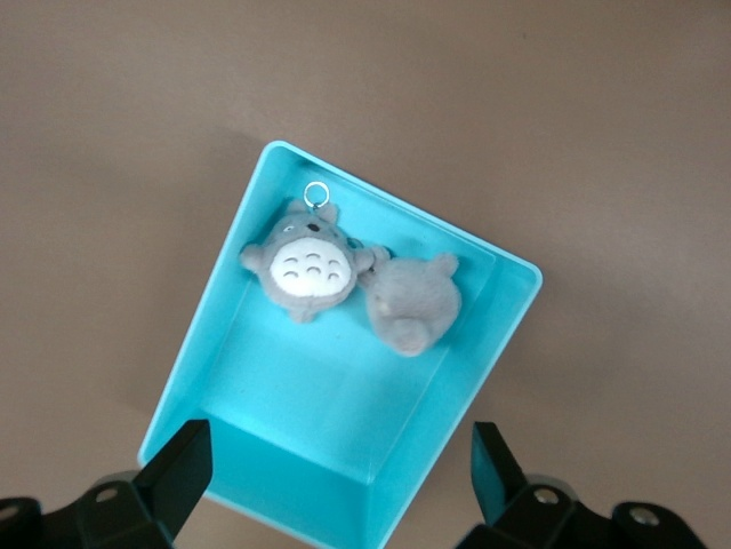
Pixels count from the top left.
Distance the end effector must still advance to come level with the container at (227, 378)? about 32.0 cm
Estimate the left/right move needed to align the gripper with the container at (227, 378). left 14.7 cm
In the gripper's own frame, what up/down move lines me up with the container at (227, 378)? down 7.6 cm
